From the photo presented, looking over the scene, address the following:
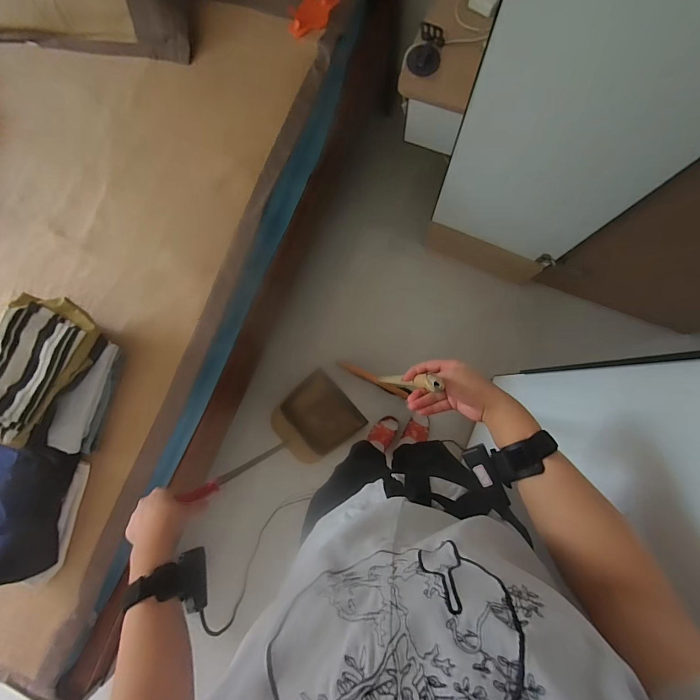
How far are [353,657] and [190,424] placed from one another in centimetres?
81.8

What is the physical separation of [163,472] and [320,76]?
1.10m

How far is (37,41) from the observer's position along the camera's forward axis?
39.80 inches

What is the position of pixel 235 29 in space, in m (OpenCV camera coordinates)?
(-0.311, -0.869, 0.938)

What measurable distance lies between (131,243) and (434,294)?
3.700 feet

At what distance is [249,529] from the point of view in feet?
3.50

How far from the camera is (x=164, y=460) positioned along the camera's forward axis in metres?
0.86

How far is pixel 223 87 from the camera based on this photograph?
3.072ft

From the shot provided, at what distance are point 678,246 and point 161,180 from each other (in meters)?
1.34

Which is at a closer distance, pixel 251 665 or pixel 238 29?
pixel 251 665

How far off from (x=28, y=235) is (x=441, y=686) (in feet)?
4.22

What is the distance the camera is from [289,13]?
928mm

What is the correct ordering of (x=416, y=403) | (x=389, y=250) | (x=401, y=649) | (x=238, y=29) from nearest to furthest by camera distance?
(x=401, y=649), (x=416, y=403), (x=238, y=29), (x=389, y=250)

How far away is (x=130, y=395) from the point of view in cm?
85.2

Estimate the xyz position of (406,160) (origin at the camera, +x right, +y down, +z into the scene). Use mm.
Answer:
(241, -801, 1461)

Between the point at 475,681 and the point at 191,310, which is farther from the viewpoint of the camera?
the point at 191,310

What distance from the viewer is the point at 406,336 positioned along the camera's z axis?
5.199 feet

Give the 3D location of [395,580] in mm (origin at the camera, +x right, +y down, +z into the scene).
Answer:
(30, 152, 228)

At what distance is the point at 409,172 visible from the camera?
148.7cm

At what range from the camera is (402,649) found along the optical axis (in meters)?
0.18

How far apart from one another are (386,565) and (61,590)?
101.4 cm

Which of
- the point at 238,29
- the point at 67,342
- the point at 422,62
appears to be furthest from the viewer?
the point at 238,29

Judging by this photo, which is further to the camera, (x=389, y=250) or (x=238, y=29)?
(x=389, y=250)
